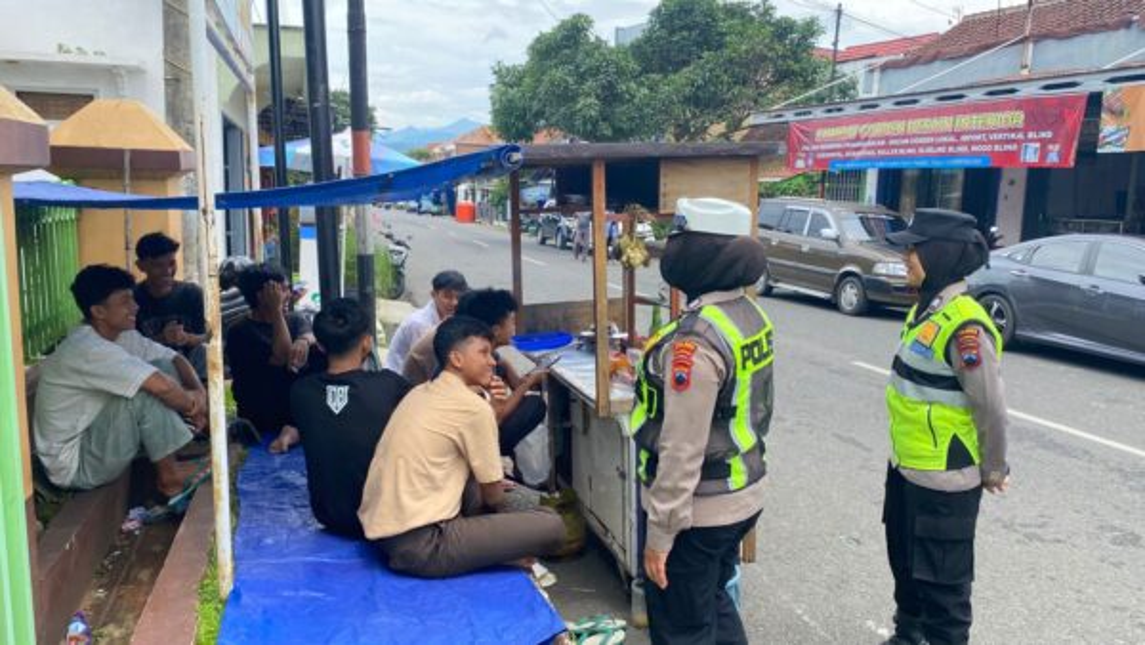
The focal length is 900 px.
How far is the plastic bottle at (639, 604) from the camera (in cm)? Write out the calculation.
Endpoints: (637, 579), (639, 628)
True size: about 22.0 cm
Size in the image = sqrt((639 - 637)^2 + (628 - 579)^2) = 49 px
Depth = focal length * true size / size in the image = 900 * 22.0 / 49 = 404.1 cm
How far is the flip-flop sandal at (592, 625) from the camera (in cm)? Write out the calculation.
Endpoints: (567, 630), (626, 621)
True size: about 24.8 cm
Size in the image = sqrt((626 - 567)^2 + (630 - 621)^2) = 60 px
Depth = focal length * true size / size in the image = 900 * 24.8 / 60 = 372.0 cm
